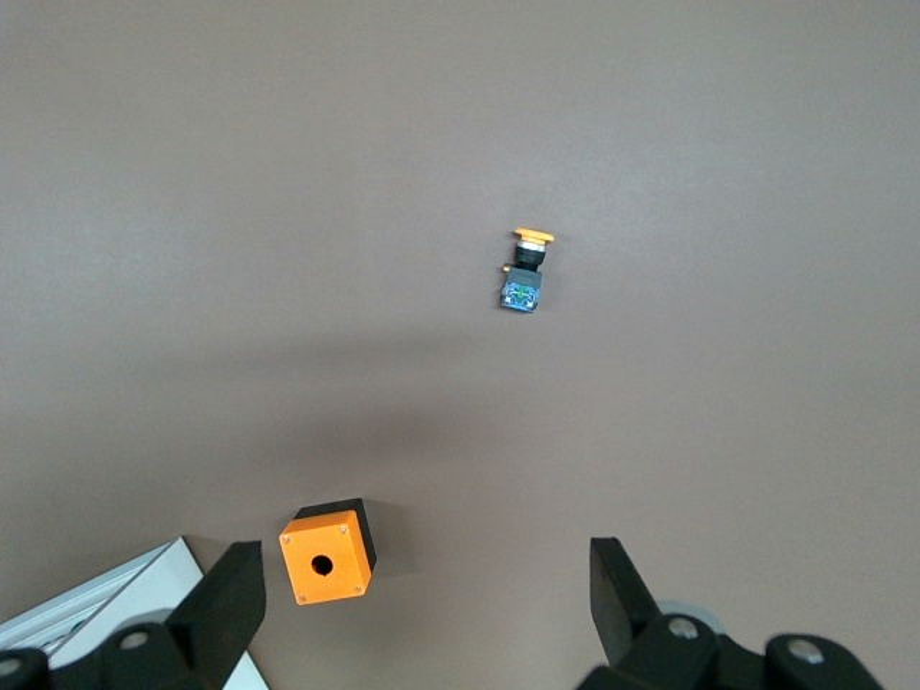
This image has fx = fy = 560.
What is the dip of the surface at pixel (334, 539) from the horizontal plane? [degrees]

3 deg

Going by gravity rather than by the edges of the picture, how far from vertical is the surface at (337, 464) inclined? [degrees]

90 deg

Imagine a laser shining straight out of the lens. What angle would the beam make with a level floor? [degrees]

81 deg

